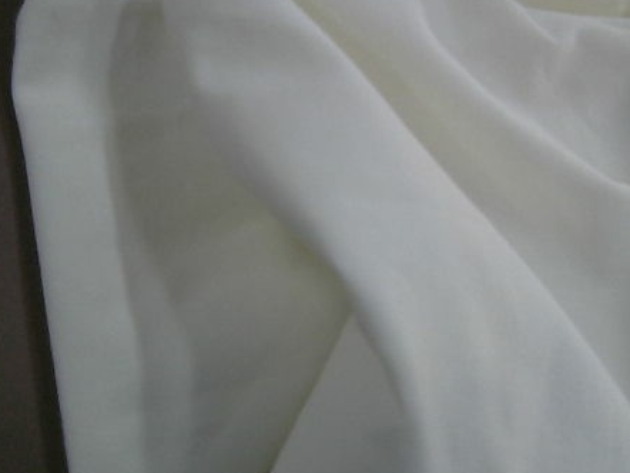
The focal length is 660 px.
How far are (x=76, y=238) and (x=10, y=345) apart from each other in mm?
30

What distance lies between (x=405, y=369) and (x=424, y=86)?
3.85 inches

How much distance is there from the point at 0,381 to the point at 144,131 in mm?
71

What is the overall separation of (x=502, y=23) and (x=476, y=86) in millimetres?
33

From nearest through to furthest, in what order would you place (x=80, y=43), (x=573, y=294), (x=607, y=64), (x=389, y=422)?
(x=389, y=422) < (x=80, y=43) < (x=573, y=294) < (x=607, y=64)

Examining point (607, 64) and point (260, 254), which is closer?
point (260, 254)

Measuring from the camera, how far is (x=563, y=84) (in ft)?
0.787

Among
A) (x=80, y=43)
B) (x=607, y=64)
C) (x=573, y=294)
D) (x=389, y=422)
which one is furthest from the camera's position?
(x=607, y=64)

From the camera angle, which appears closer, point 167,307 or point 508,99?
point 167,307

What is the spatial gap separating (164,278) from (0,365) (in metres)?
0.042

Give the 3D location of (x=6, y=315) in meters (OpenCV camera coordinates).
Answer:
(-0.074, 0.019, 0.167)

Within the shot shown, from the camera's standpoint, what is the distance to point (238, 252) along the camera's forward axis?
0.181 meters

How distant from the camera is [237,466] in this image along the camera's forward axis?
17.2cm

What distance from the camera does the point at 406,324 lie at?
167 mm

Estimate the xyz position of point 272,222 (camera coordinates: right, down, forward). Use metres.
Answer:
(-0.011, -0.004, 0.182)

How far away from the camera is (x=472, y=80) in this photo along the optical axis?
22.1 cm

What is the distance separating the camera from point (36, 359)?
0.548 ft

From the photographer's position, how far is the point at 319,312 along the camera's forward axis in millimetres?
177

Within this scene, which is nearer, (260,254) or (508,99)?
(260,254)

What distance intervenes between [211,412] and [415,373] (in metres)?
0.053

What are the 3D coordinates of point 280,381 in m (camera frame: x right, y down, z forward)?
(-0.009, 0.038, 0.175)

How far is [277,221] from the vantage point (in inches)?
7.13

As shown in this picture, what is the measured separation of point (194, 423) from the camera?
172 millimetres
